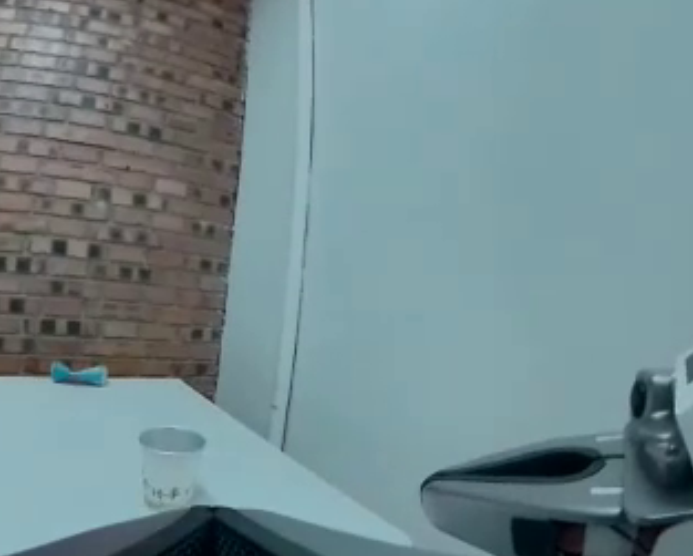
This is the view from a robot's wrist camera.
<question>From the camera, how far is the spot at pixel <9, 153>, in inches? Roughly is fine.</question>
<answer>roughly 24 in</answer>
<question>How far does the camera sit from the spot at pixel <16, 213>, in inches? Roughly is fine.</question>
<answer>roughly 25 in</answer>
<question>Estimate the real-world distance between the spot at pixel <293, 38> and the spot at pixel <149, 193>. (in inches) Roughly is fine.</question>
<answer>roughly 27 in</answer>
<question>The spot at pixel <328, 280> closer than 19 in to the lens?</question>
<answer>no</answer>
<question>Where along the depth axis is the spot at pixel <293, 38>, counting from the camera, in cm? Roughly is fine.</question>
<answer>roughly 99 cm</answer>
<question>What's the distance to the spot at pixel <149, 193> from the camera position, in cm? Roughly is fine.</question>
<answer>roughly 93 cm</answer>
